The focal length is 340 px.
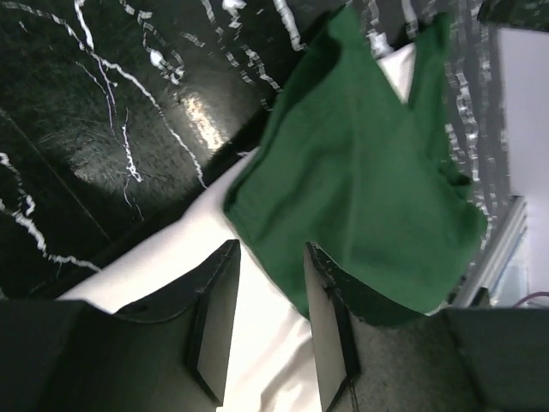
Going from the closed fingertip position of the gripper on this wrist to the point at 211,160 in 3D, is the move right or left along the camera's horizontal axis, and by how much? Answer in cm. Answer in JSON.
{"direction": "left", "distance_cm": 3.4}

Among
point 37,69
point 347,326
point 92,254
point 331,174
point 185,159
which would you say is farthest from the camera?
point 331,174

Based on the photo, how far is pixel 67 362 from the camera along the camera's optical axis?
3.3 centimetres

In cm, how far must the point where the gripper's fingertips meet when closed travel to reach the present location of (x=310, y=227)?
7.1

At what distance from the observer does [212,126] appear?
18.7 centimetres

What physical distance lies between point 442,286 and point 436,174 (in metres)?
0.113

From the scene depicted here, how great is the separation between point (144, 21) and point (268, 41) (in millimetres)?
76

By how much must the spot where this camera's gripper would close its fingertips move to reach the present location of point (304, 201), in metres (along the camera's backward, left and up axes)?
(-0.061, -0.020, 0.024)

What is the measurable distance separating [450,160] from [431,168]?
0.055 metres

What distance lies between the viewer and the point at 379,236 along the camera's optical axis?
0.907ft

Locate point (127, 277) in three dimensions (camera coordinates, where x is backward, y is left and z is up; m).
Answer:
(-0.161, 0.072, -0.033)

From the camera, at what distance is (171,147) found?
173 millimetres

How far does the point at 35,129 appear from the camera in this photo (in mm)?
135

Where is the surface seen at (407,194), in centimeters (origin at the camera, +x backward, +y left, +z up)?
(-30.9, -12.2, 1.4)

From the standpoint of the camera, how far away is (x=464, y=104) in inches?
15.45

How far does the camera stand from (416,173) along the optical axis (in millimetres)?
314

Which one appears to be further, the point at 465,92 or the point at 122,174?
the point at 465,92

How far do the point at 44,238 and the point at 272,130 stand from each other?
126 millimetres

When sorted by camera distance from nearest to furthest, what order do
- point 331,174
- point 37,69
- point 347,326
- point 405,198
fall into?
point 347,326 → point 37,69 → point 331,174 → point 405,198

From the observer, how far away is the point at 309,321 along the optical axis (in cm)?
25.1

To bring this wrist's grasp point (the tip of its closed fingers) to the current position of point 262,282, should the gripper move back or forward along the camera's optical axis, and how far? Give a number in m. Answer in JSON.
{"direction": "forward", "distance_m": 0.072}

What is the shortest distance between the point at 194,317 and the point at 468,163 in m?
0.446

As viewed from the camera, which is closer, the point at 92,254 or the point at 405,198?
the point at 92,254

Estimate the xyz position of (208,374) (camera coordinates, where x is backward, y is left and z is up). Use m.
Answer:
(-0.087, 0.018, -0.043)

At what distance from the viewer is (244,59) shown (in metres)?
0.194

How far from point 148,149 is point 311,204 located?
102 mm

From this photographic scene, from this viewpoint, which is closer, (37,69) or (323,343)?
(323,343)
